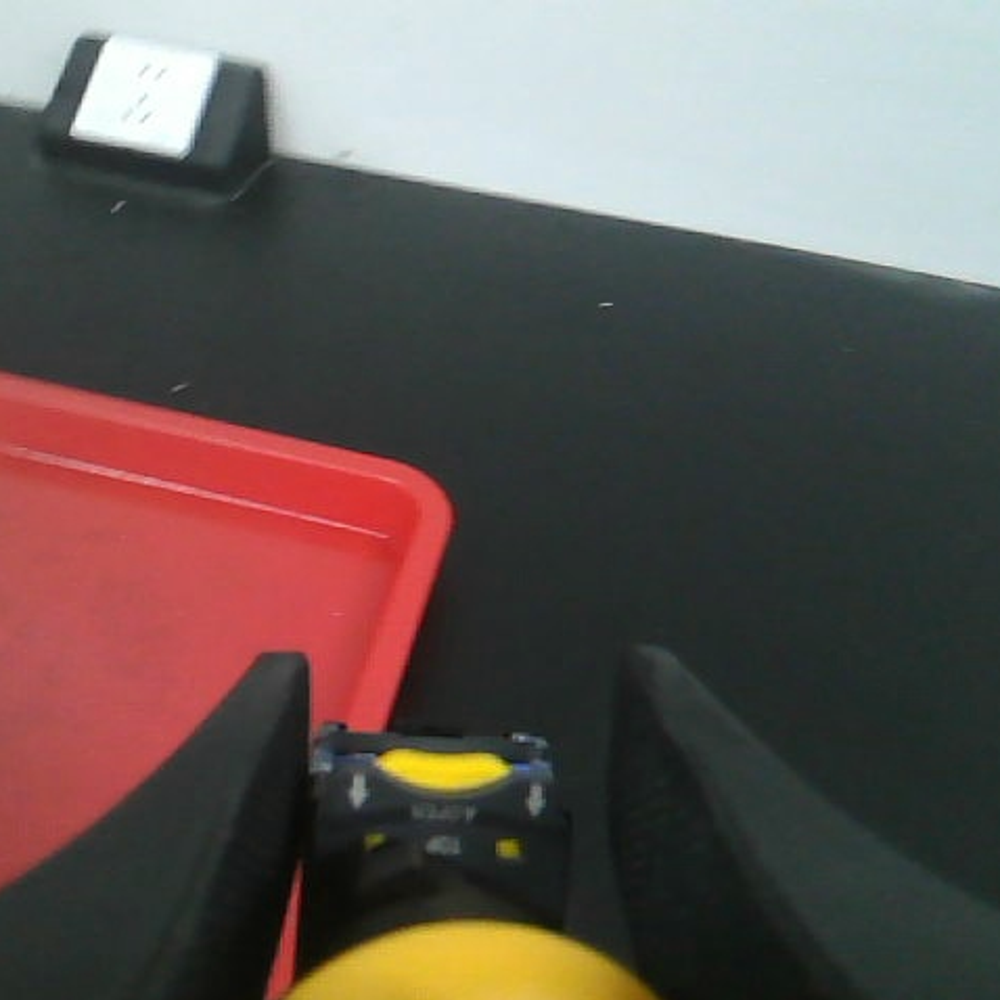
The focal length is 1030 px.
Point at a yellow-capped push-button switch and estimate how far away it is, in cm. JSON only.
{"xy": [442, 773], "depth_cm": 11.2}
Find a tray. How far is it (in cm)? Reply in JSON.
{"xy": [74, 563], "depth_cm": 47.7}
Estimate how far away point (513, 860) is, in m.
0.105
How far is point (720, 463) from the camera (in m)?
0.580
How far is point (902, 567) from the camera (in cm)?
53.0
